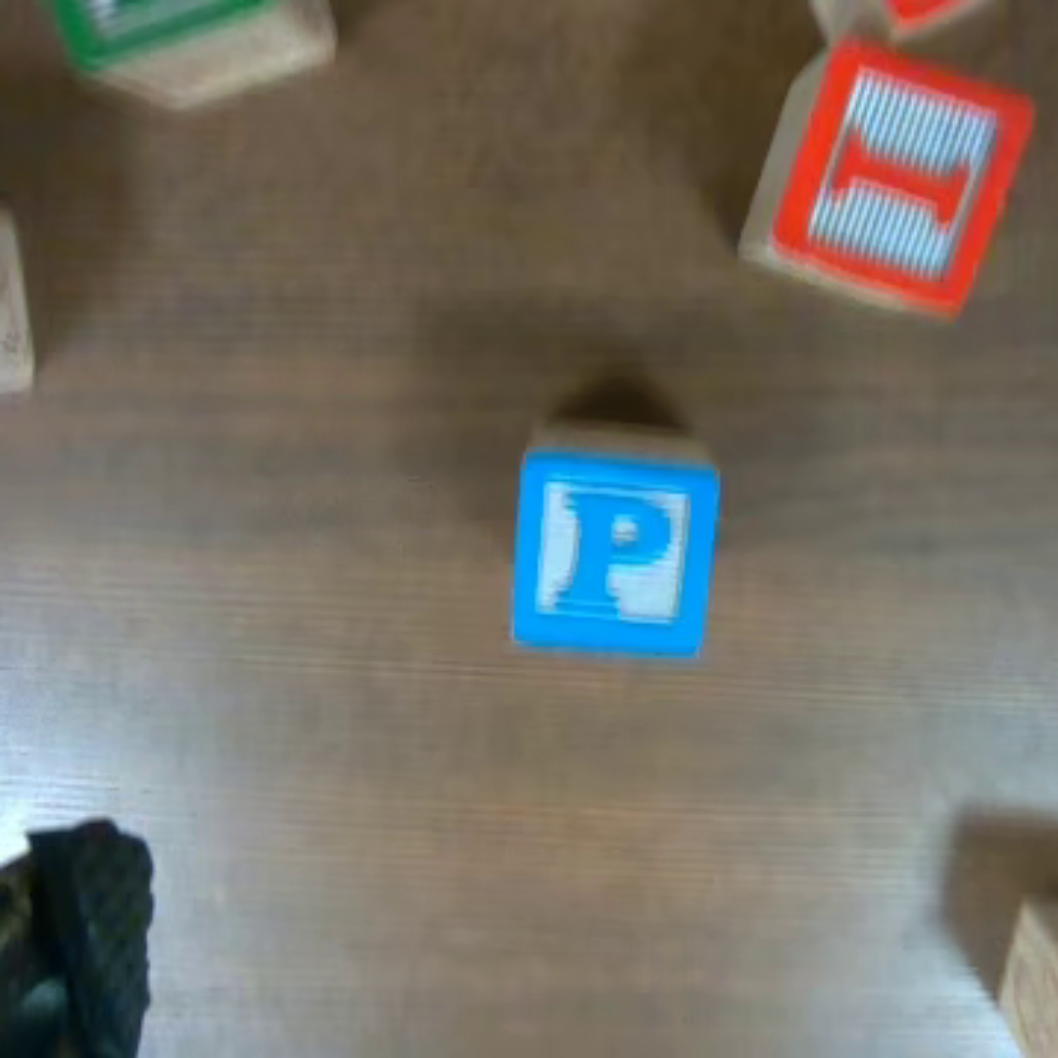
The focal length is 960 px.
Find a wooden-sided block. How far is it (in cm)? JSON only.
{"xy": [186, 54], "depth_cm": 13.4}
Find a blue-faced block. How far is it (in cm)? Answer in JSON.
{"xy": [615, 518], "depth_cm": 14.7}
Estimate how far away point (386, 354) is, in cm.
17.0
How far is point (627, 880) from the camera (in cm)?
19.8
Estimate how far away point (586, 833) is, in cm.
19.5
